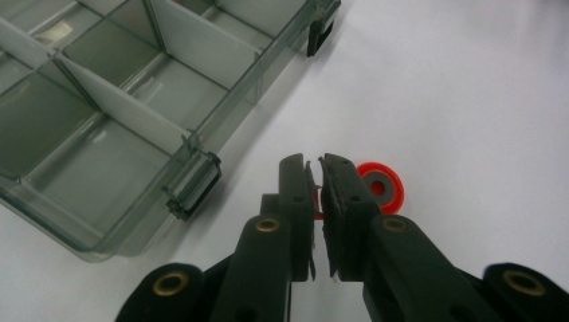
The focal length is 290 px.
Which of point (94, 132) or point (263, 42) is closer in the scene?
point (94, 132)

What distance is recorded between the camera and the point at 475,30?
21.4 centimetres

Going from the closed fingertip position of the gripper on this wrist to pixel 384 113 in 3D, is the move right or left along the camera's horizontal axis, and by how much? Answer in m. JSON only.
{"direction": "right", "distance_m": 0.050}

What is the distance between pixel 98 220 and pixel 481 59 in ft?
0.827

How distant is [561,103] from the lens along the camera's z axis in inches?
7.77

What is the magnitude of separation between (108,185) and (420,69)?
194mm

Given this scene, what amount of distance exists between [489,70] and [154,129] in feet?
0.710

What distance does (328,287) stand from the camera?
0.429ft

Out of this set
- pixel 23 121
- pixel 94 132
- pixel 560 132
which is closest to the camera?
pixel 23 121

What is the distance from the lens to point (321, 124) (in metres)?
0.163

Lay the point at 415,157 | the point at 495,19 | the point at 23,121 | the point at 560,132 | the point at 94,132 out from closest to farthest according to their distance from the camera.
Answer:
the point at 23,121, the point at 94,132, the point at 415,157, the point at 560,132, the point at 495,19

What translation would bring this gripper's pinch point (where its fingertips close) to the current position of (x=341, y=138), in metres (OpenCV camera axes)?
(0.022, -0.020, 0.048)

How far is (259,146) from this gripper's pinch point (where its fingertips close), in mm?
47

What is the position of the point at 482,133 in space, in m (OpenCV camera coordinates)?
(0.121, -0.017, 0.177)

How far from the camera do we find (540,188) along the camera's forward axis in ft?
0.551

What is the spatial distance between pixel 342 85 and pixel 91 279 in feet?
0.523

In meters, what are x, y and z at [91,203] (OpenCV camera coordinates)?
(-0.087, 0.019, 0.130)

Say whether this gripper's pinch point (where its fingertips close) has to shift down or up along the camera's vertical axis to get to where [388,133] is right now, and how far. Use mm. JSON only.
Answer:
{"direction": "up", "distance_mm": 23}

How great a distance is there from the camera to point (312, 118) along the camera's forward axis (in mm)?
164

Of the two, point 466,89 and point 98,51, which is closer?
point 98,51

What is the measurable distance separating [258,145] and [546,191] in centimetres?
16.9

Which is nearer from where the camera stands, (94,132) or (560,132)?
(94,132)

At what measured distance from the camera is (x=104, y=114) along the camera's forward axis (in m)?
0.146

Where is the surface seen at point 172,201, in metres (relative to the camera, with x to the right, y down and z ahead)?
(-0.042, 0.015, 0.109)

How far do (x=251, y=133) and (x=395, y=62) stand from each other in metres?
0.108

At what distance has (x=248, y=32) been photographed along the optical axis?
0.180 meters

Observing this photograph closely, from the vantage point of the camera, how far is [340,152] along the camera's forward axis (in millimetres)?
158
